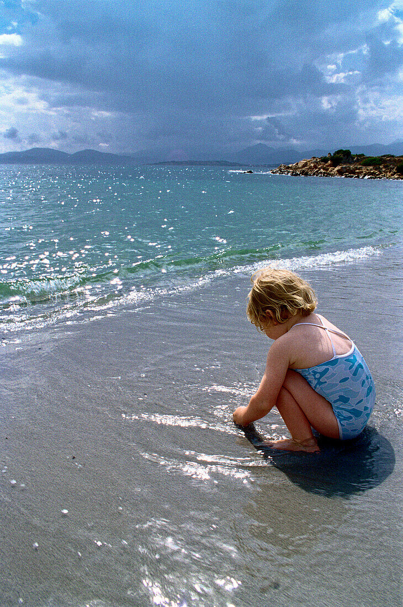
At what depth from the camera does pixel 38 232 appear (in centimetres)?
1497

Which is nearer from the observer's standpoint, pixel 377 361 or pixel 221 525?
pixel 221 525

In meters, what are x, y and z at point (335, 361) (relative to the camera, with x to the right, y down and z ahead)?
(0.87, 0.37, 2.51)

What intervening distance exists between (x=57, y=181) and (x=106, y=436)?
68771mm

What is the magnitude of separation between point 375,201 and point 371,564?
30103 millimetres

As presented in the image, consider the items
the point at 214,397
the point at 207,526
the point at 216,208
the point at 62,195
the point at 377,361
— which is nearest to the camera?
the point at 207,526

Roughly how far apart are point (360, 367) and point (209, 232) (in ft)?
44.5

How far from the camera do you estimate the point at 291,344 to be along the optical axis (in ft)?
8.21

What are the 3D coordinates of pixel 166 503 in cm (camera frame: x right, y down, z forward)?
(-20, 116, 225)

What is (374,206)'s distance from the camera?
81.5 feet

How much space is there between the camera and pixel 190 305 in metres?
6.37

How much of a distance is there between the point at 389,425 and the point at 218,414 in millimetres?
1360

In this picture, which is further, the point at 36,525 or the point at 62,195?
the point at 62,195

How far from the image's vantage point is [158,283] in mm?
8070

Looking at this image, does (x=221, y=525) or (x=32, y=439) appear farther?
(x=32, y=439)

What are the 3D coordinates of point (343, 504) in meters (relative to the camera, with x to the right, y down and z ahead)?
(0.82, 1.17, 2.24)

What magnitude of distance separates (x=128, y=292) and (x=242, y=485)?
5378mm

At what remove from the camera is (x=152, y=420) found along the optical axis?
3.14m

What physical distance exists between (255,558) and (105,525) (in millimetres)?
808

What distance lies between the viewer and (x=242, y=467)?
2.60 metres

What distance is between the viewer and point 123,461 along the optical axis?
2629 millimetres

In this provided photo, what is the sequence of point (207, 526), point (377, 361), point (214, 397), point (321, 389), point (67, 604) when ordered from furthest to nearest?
point (377, 361)
point (214, 397)
point (321, 389)
point (207, 526)
point (67, 604)

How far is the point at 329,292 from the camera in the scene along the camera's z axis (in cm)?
704
